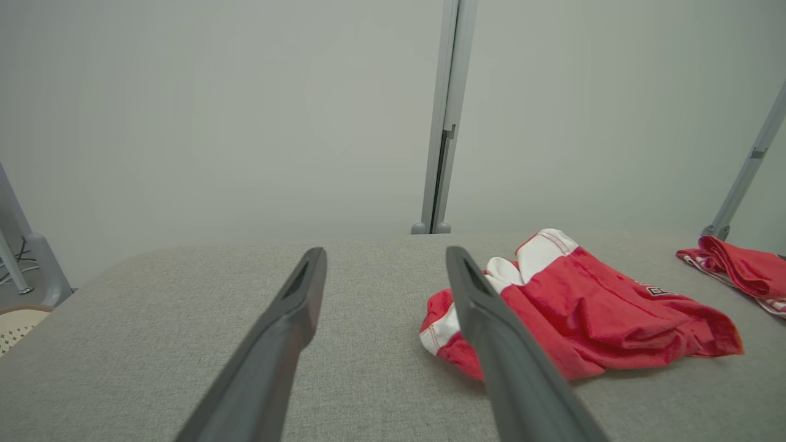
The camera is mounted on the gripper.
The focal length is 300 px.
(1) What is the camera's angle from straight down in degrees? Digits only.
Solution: 66
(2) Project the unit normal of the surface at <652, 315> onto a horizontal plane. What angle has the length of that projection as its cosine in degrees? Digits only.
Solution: 81
